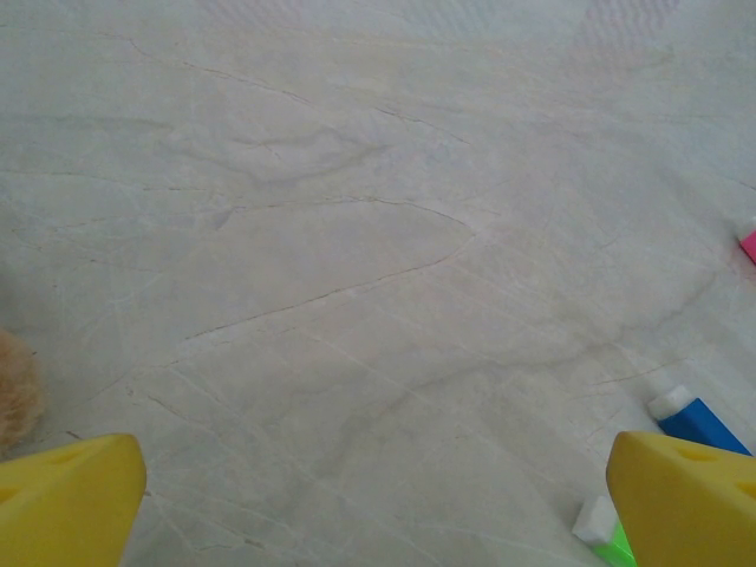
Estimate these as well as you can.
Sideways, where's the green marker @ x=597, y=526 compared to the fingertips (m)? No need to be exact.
right by 0.06 metres
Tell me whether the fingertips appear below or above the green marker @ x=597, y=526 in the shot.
above
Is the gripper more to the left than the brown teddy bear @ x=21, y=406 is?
no
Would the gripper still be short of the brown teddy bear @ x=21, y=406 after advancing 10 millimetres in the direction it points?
yes
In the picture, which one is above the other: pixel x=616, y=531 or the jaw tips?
the jaw tips
